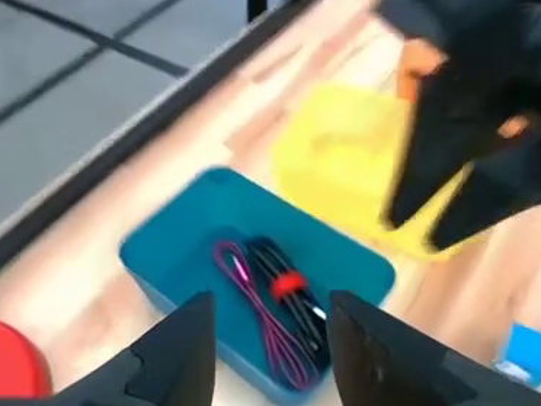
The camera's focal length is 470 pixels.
Relative to the hand, does the blue bin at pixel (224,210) fall on the left or right?
=> Left.
From the fingertips, how far forward (along the gripper axis) is the blue bin?
=> About 33.0 cm.
